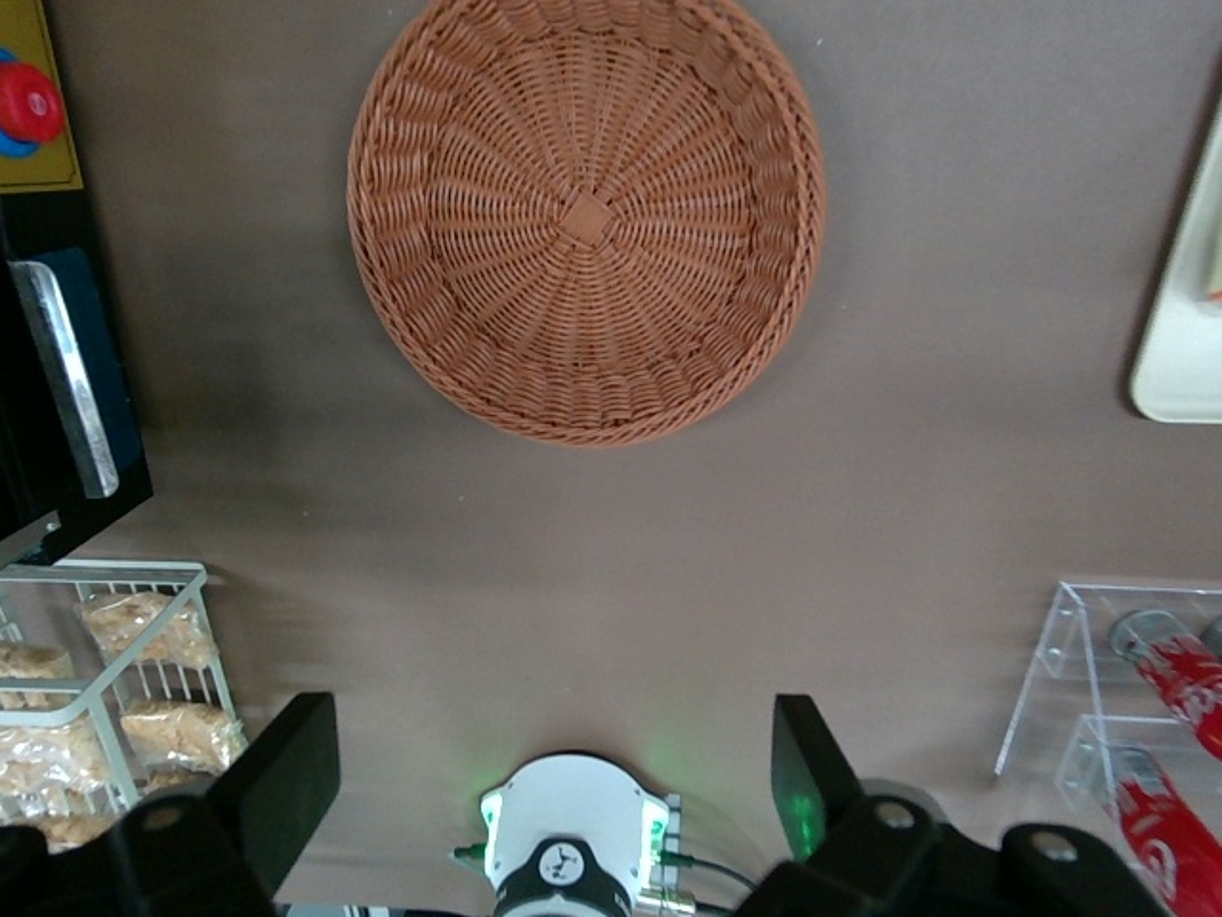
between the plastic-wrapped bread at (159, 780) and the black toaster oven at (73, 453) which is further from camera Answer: The plastic-wrapped bread.
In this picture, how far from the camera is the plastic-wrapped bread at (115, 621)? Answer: 62.4 cm.
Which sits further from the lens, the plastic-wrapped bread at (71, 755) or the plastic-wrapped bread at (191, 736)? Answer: The plastic-wrapped bread at (191, 736).
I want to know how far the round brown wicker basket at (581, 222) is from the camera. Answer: 49.6 cm.
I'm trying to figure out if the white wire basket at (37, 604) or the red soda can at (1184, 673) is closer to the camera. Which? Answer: The red soda can.
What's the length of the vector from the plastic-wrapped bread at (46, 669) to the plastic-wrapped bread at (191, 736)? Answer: 15.0 cm.
